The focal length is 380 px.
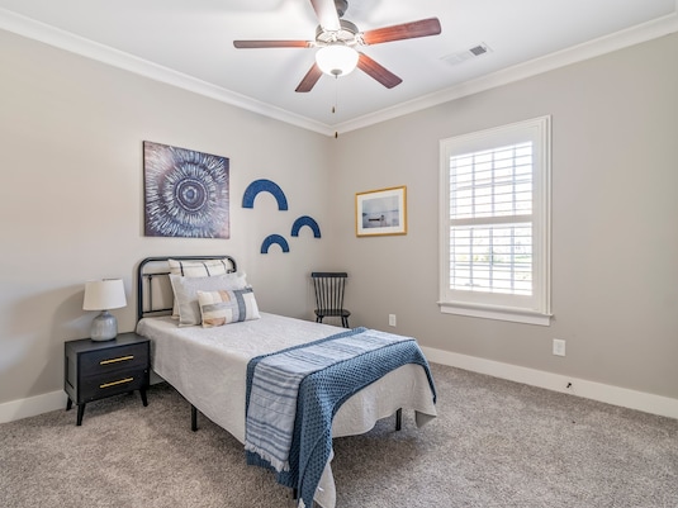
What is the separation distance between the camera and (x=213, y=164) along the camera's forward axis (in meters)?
3.57

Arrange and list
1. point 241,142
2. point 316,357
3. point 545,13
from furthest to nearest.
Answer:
1. point 241,142
2. point 545,13
3. point 316,357

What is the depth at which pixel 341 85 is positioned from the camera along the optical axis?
3568 millimetres

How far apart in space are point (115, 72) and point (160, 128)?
0.51 metres

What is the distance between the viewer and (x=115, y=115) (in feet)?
9.65

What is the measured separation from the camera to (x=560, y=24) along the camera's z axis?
266 cm

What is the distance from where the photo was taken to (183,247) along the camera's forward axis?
3.37 meters

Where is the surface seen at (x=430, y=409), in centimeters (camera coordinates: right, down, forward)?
(55, 95, 232)

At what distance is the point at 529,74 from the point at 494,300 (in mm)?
1967

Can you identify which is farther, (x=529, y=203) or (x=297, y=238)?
(x=297, y=238)

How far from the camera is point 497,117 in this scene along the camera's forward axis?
3425mm

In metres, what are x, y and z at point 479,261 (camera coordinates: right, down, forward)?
(1.29, 0.07, 3.54)

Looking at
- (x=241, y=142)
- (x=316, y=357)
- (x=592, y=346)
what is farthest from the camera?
(x=241, y=142)

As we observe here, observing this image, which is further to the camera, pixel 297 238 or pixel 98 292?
pixel 297 238

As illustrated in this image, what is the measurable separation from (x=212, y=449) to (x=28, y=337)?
1.56 m

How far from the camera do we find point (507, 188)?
133 inches

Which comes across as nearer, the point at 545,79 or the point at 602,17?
the point at 602,17

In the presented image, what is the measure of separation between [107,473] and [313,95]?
3.44 metres

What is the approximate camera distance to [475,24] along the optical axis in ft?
8.65

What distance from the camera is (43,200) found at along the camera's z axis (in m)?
2.59

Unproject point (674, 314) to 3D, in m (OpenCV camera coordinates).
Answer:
(2.29, 0.41, 2.67)

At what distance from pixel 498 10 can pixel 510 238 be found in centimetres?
175

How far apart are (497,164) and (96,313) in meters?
3.56
